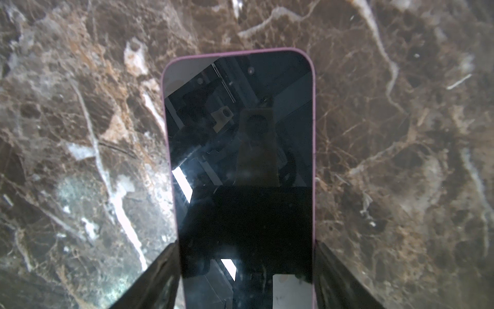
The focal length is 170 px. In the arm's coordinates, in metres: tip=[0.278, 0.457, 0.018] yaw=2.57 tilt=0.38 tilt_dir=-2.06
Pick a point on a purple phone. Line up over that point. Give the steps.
Purple phone: at (239, 100)
Spot straight below the gripper: (245, 251)
Offset right in the picture ≈ -0.003 m
Offset up in the picture ≈ 0.075 m
Picture right, in the arm's axes = (cos(yaw), sin(yaw)) = (cos(2.57), sin(2.57)) = (-0.841, 0.541)
Picture up, in the arm's axes = (-sin(yaw), cos(yaw)) = (-0.541, -0.841)
Move = offset right · picture right + offset up · picture up = -0.003 · (-0.841, 0.541) + 0.075 · (-0.541, -0.841) = (-0.038, -0.065) m
Target = tip + move = (0.278, 0.457) + (-0.038, -0.065) = (0.240, 0.392) m
Length of the move = √((-0.038)² + (-0.065)²) = 0.075 m
Lined up before the move (within 0.02 m)? 0.075 ≥ 0.02, so no
